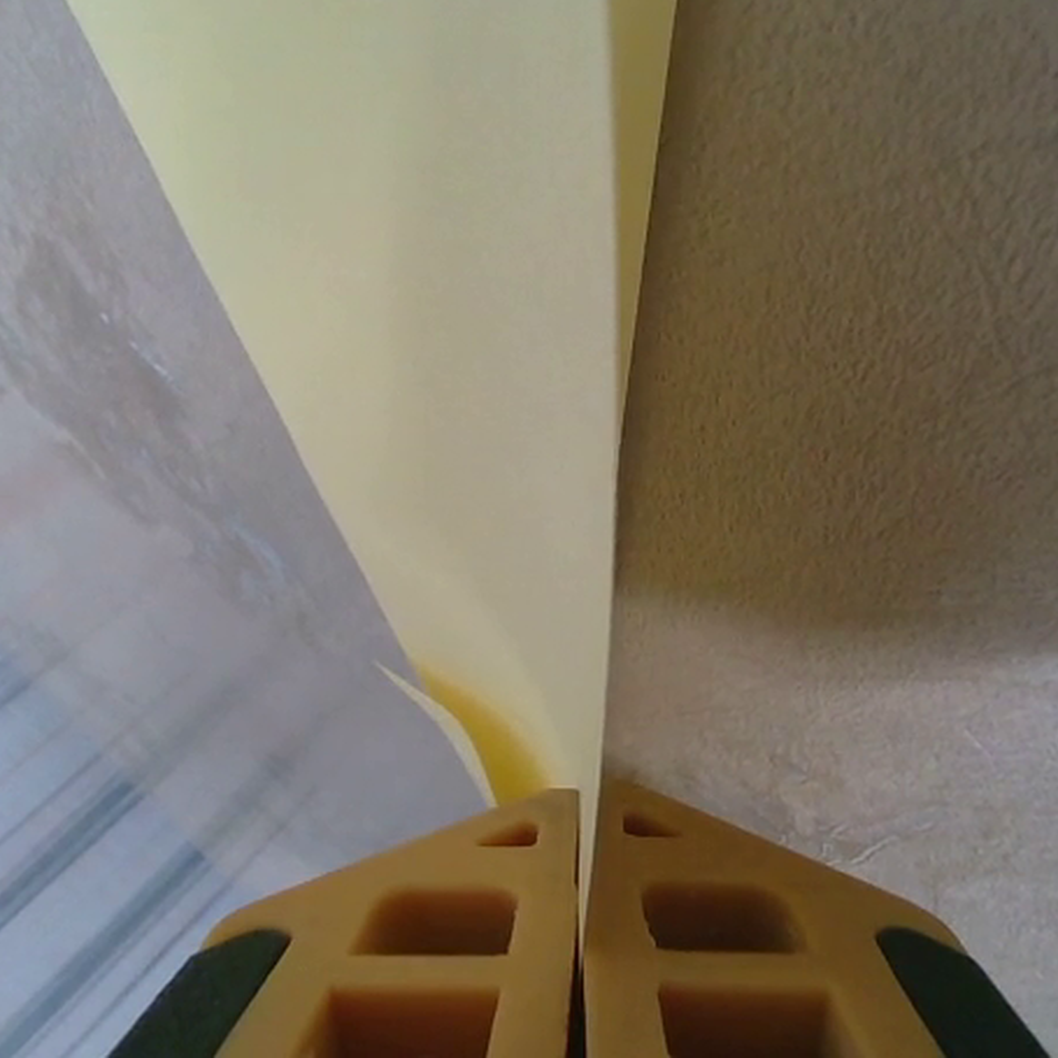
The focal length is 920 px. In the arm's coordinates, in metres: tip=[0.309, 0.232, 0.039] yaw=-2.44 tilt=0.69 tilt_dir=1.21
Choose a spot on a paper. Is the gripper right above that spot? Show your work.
Paper: pixel (405, 180)
Going straight down, the gripper lands at: (719, 647)
Gap right in the image ≈ -0.039 m
Gap up in the image ≈ 0.049 m
Image right, in the arm's axes = (cos(yaw), sin(yaw)) = (cos(-2.44), sin(-2.44)) = (-0.764, -0.645)
Image up, in the arm's axes = (-sin(yaw), cos(yaw)) = (0.645, -0.764)
Move = gap right × image right + gap up × image up = -0.039 × (-0.764, -0.645) + 0.049 × (0.645, -0.764) = (0.061, -0.012) m
Goal = tip + move = (0.309, 0.232) + (0.061, -0.012) = (0.370, 0.220) m
Length of the move = √(0.061² + (-0.012)²) = 0.062 m
Lined up (within 0.02 m)? 0.062 ≥ 0.02, so no
